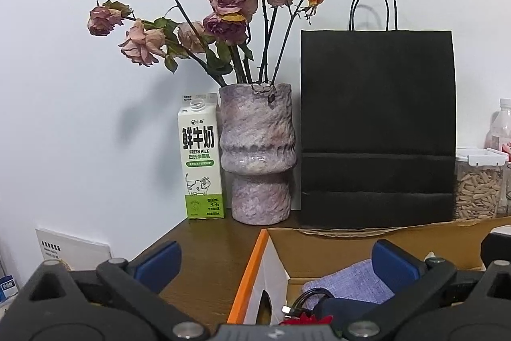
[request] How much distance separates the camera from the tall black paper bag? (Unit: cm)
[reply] 44.1 centimeters
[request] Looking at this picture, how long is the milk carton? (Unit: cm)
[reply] 23.2 centimeters
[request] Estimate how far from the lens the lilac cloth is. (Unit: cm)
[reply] 29.2 centimeters
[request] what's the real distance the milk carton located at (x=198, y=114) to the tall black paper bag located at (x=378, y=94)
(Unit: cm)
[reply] 31.1 centimeters
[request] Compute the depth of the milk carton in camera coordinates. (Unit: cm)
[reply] 51.9 centimeters
